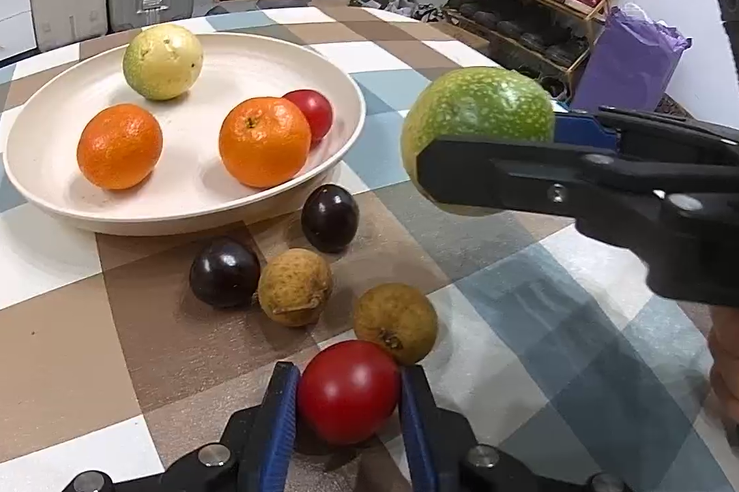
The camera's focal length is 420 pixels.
the red tomato width	3.3 centimeters
nearer of the red tomato and the plate	the red tomato
depth reading for the brown longan	14.6 centimeters
camera range to the worktop	15.0 centimeters
